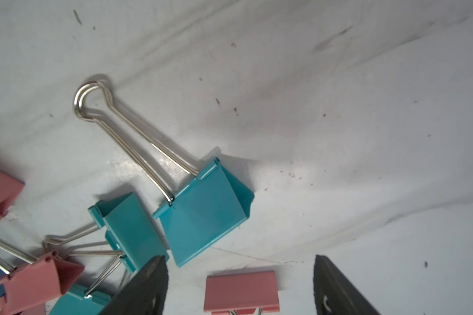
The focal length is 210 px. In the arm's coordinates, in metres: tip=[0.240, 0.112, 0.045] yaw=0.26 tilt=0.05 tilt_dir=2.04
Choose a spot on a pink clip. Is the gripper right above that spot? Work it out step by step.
Pink clip: at (40, 282)
Where the gripper would land: (242, 221)
Error right in the picture ≈ -0.124 m
Error up in the picture ≈ -0.036 m
Picture right, in the arm's axes = (cos(yaw), sin(yaw)) = (cos(0.26), sin(0.26)) = (0.966, 0.257)
Picture up, in the arm's axes = (-sin(yaw), cos(yaw)) = (-0.257, 0.966)
Move = error right * picture right + error up * picture up = -0.124 * (0.966, 0.257) + (-0.036) * (-0.257, 0.966) = (-0.111, -0.067) m
Target = tip + move = (0.240, 0.112) + (-0.111, -0.067) = (0.129, 0.045) m
Length of the move = sqrt((-0.111)^2 + (-0.067)^2) = 0.130 m
Lined up (within 0.02 m)? 0.130 >= 0.02, so no
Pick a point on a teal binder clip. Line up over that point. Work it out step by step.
Teal binder clip: at (207, 209)
Where the gripper would land: (242, 221)
Error right in the picture ≈ -0.017 m
Error up in the picture ≈ 0.016 m
Picture right, in the arm's axes = (cos(yaw), sin(yaw)) = (cos(0.26), sin(0.26)) = (0.966, 0.257)
Picture up, in the arm's axes = (-sin(yaw), cos(yaw)) = (-0.257, 0.966)
Move = error right * picture right + error up * picture up = -0.017 * (0.966, 0.257) + 0.016 * (-0.257, 0.966) = (-0.021, 0.011) m
Target = tip + move = (0.240, 0.112) + (-0.021, 0.011) = (0.219, 0.123) m
Length of the move = sqrt((-0.021)^2 + 0.011^2) = 0.024 m
Lined up before the move (within 0.02 m)? 0.024 >= 0.02, so no
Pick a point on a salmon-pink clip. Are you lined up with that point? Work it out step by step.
Salmon-pink clip: at (238, 293)
Where the gripper would land: (242, 221)
Error right in the picture ≈ -0.002 m
Error up in the picture ≈ -0.052 m
Picture right, in the arm's axes = (cos(yaw), sin(yaw)) = (cos(0.26), sin(0.26)) = (0.966, 0.257)
Picture up, in the arm's axes = (-sin(yaw), cos(yaw)) = (-0.257, 0.966)
Move = error right * picture right + error up * picture up = -0.002 * (0.966, 0.257) + (-0.052) * (-0.257, 0.966) = (0.011, -0.051) m
Target = tip + move = (0.240, 0.112) + (0.011, -0.051) = (0.251, 0.061) m
Length of the move = sqrt(0.011^2 + (-0.051)^2) = 0.052 m
Lined up (within 0.02 m)? 0.052 >= 0.02, so no
